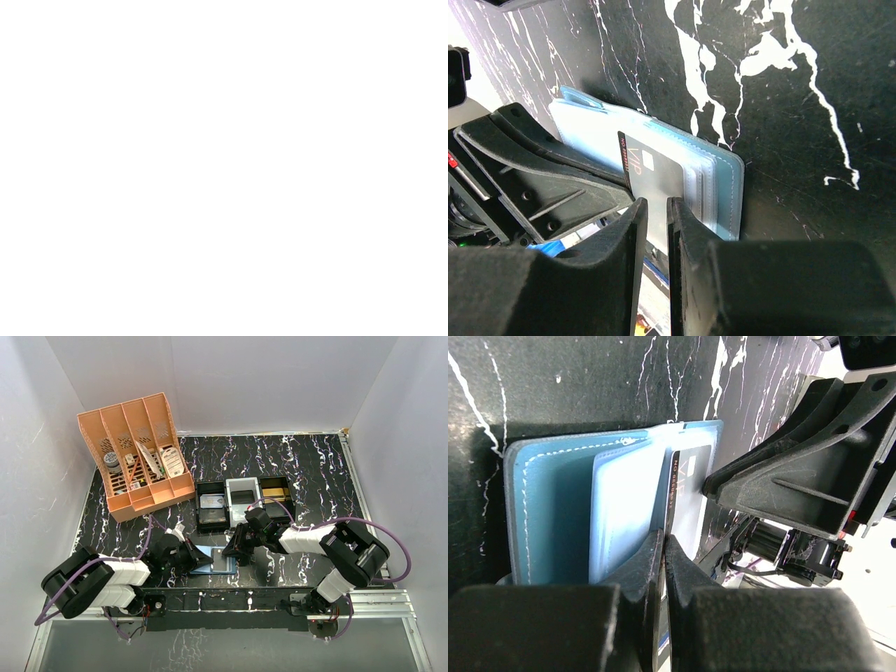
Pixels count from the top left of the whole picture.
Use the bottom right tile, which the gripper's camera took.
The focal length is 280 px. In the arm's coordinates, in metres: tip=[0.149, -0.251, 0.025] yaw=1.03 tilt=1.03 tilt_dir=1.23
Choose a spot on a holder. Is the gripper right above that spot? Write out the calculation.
Holder: at (553, 511)
Going straight down, the gripper lands at: (644, 532)
Error right in the picture ≈ -0.050 m
Error up in the picture ≈ 0.054 m
Picture right, in the arm's axes = (cos(yaw), sin(yaw)) = (cos(1.03), sin(1.03)) = (0.515, 0.857)
Picture up, in the arm's axes = (-sin(yaw), cos(yaw)) = (-0.857, 0.515)
Move = error right * picture right + error up * picture up = -0.050 * (0.515, 0.857) + 0.054 * (-0.857, 0.515) = (-0.072, -0.015) m
New position = tip + move = (0.149, -0.251) + (-0.072, -0.015) = (0.077, -0.266) m
Distance to move = sqrt((-0.072)^2 + (-0.015)^2) = 0.074 m
Lined up (within 0.02 m)? 0.074 >= 0.02, so no
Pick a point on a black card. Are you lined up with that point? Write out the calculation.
Black card: at (689, 476)
Going straight down, the gripper lands at: (644, 532)
Error right in the picture ≈ 0.031 m
Error up in the picture ≈ 0.023 m
Picture right, in the arm's axes = (cos(yaw), sin(yaw)) = (cos(1.03), sin(1.03)) = (0.515, 0.857)
Picture up, in the arm's axes = (-sin(yaw), cos(yaw)) = (-0.857, 0.515)
Move = error right * picture right + error up * picture up = 0.031 * (0.515, 0.857) + 0.023 * (-0.857, 0.515) = (-0.004, 0.038) m
New position = tip + move = (0.149, -0.251) + (-0.004, 0.038) = (0.145, -0.213) m
Distance to move = sqrt((-0.004)^2 + 0.038^2) = 0.038 m
Lined up (within 0.02 m)? 0.038 >= 0.02, so no
